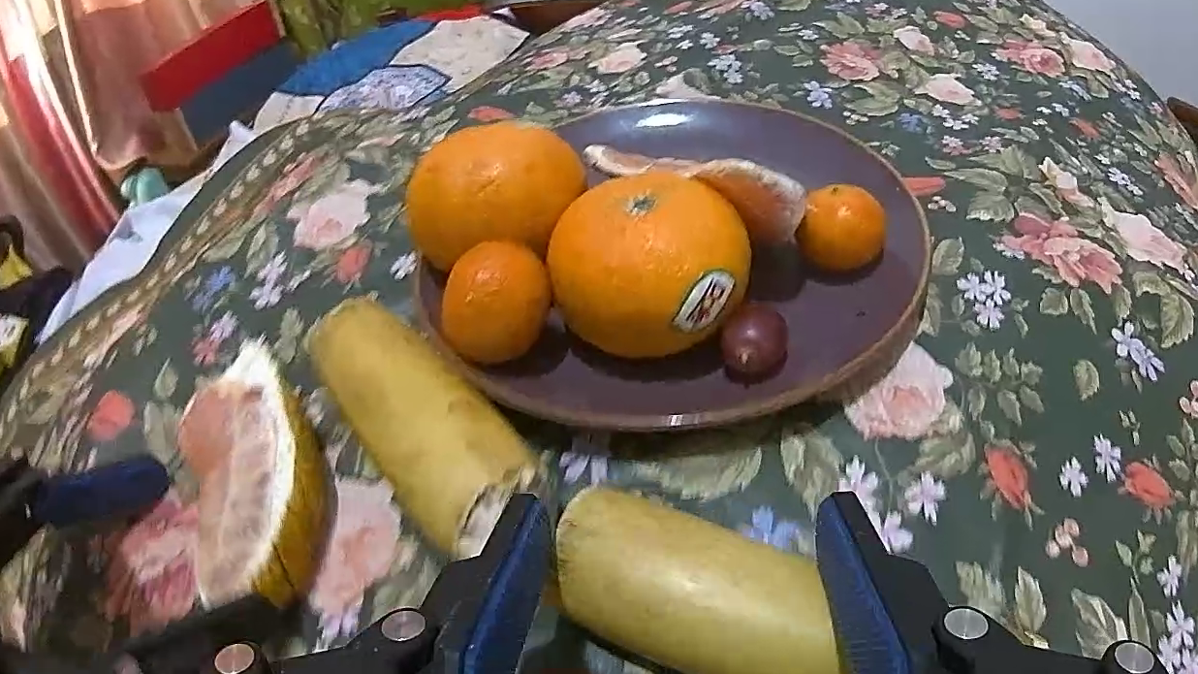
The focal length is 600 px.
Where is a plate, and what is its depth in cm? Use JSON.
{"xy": [849, 323], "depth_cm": 18.9}
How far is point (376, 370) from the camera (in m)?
0.160
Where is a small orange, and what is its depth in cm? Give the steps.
Pixel: (499, 284)
Edge pixels: (496, 241), (496, 363)
Size in pixels = 363 - 241 = 122 px
Real size ≈ 3.6 cm
Distance = focal length * real size / size in pixels = 600 * 3.6 / 122 = 17.7 cm
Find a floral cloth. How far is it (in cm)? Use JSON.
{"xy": [1096, 441], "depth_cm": 16.4}
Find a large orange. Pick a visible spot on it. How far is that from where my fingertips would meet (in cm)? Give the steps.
Where the fingertips would meet: at (683, 531), depth ≈ 12.9 cm
Large orange: at (649, 257), depth ≈ 16.2 cm
Ahead = object depth - fingertip depth = 16.2 - 12.9 = 3.3 cm
Right of the fingertips ≈ -0.9 cm
Down from the fingertips ≈ -6.6 cm
Straight-line distance = sqrt(ahead^2 + right^2 + down^2) = sqrt(3.3^2 + (-0.9)^2 + (-6.6)^2) = 7.4 cm
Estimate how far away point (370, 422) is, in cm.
15.3
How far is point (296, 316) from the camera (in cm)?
21.3
